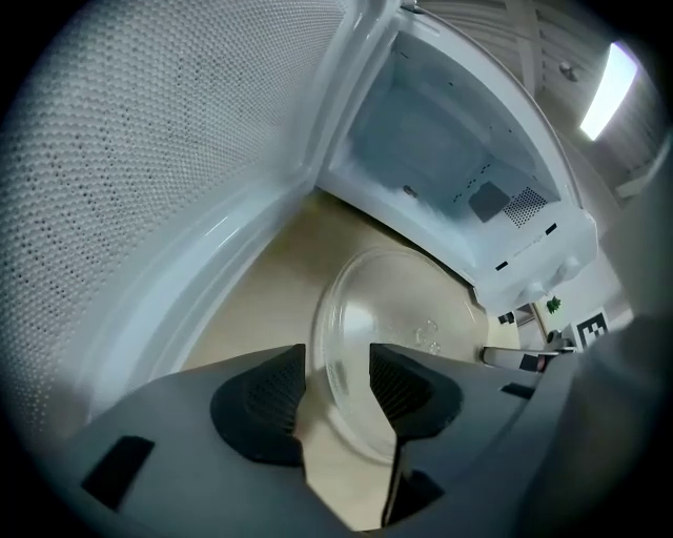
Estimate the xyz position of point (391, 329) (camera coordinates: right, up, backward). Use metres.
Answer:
(0.055, -0.062, -0.152)

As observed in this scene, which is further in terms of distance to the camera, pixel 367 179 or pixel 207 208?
pixel 367 179

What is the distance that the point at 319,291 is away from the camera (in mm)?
144

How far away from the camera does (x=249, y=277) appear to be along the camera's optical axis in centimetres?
12.3

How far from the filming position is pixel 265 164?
0.089 metres

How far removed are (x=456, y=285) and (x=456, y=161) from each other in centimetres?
31.7

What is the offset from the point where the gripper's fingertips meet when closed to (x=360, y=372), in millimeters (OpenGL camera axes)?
(11, -33, -9)

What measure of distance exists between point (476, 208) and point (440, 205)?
94mm

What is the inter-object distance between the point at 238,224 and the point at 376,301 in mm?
143

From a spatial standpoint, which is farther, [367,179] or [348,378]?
[367,179]

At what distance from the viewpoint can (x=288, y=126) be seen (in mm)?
82

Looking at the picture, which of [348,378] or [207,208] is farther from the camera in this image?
[348,378]

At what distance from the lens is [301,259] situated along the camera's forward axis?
0.155 meters

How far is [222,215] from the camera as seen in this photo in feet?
0.249

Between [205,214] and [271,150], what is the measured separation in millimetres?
60

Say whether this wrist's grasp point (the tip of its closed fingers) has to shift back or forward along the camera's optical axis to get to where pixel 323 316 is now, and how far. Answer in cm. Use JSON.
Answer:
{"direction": "forward", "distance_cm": 2.3}

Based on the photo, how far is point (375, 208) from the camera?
0.207m

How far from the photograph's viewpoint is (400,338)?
15.0 centimetres

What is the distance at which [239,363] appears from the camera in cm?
6.0

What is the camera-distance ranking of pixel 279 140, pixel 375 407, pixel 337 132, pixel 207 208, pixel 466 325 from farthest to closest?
pixel 466 325, pixel 337 132, pixel 375 407, pixel 279 140, pixel 207 208

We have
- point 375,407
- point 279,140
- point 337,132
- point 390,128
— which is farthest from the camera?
point 390,128

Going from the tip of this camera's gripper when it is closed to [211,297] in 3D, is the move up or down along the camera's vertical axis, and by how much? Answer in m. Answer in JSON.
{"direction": "up", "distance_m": 0.035}

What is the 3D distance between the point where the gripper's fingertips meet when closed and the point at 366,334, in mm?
35

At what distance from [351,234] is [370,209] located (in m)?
0.047

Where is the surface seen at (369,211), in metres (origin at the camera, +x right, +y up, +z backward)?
(0.044, 0.080, -0.212)

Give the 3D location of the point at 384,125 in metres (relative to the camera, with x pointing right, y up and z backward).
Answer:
(0.111, 0.344, -0.294)

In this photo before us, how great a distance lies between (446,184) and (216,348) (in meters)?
0.542
